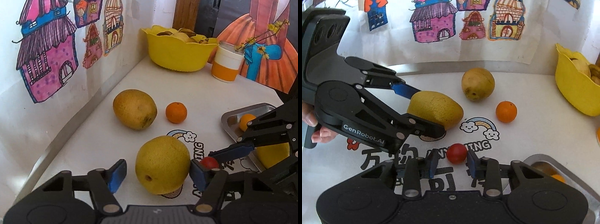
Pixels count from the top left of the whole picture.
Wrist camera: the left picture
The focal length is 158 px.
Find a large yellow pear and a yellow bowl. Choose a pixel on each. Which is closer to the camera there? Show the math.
Large yellow pear: pixel (163, 165), depth: about 12.8 cm
Yellow bowl: pixel (178, 55), depth: about 34.7 cm
Comparison: 12.8 < 34.7
Closer to the camera: large yellow pear
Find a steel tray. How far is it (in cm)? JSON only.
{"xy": [231, 123], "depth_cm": 25.9}
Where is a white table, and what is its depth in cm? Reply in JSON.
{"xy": [199, 87], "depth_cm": 35.7}
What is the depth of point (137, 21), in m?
0.324
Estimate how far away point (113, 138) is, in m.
0.201
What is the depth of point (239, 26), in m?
0.574
